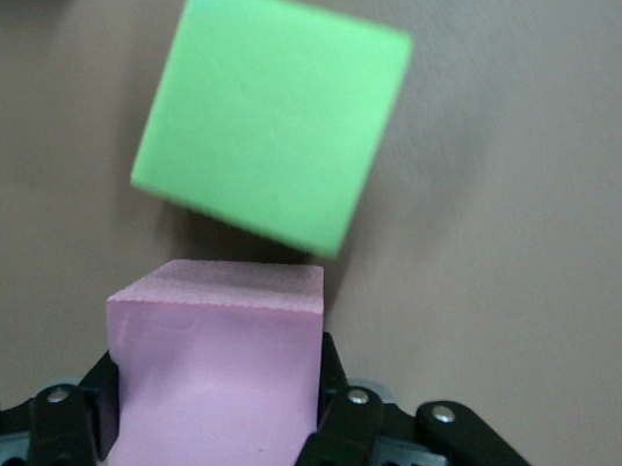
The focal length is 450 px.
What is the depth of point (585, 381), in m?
0.169
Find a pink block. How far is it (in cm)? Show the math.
Location: (216, 340)
Edges: (118, 365), (319, 365)
Size in the image = 319 - 118 = 201 px
Actual size ~ 5.8 cm
Depth = focal length * actual size / size in the image = 450 * 5.8 / 201 = 13.0 cm
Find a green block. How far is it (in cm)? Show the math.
Location: (277, 90)
Edges: (235, 224), (306, 4)
Size in the image = sqrt((306 - 235)**2 + (224 - 4)**2) = 231 px
Actual size ~ 6.2 cm
Depth = focal length * actual size / size in the image = 450 * 6.2 / 231 = 12.1 cm
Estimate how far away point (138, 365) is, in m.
0.128
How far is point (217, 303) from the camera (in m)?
0.123
